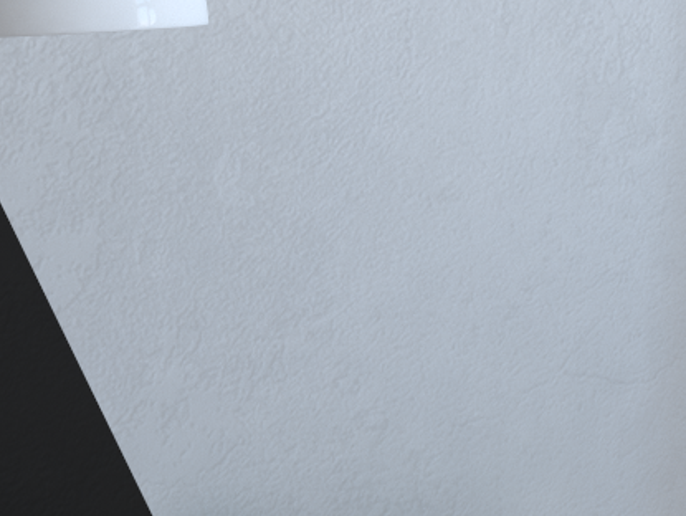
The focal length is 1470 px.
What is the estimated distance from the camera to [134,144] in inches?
51.6

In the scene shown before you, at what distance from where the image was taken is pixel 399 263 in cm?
137

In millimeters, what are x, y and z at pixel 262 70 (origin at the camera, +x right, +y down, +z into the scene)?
(-73, -169, 1316)

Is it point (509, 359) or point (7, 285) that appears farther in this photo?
point (509, 359)

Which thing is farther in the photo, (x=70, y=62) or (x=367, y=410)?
(x=367, y=410)

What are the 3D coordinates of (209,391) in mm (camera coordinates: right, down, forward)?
(-121, 120, 1365)

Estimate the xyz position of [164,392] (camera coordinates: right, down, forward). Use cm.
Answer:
(-16, 12, 136)

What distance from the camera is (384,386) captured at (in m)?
1.39

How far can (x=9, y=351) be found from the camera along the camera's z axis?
52.4 inches

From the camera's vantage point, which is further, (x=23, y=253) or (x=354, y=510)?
(x=354, y=510)

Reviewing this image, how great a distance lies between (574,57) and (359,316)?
32 cm

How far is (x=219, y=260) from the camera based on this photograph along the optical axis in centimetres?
134

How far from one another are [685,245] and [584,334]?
13 centimetres

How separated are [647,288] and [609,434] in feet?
0.49

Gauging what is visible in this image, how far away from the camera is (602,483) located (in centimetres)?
145

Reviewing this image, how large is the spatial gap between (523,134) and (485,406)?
0.86 ft

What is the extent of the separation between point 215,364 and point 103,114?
0.25 metres

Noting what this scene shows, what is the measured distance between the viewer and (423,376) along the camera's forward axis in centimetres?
140

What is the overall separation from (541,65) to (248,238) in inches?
12.4

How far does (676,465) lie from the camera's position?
1.46m

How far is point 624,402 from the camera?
4.70 feet
